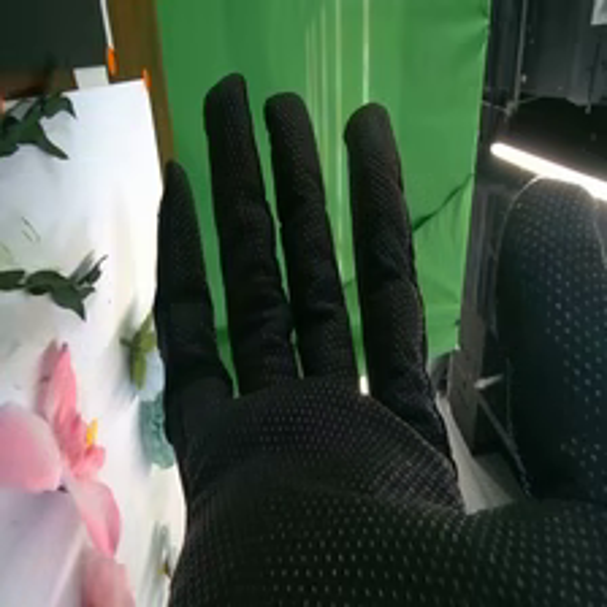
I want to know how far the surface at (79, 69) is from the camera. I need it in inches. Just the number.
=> 8.5
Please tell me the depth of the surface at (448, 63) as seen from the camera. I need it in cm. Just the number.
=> 80.8
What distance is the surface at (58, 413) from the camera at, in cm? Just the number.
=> 18.7
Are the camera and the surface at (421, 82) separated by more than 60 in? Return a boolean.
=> False
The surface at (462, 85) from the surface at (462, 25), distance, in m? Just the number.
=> 0.083
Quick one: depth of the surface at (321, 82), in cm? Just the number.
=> 82.5
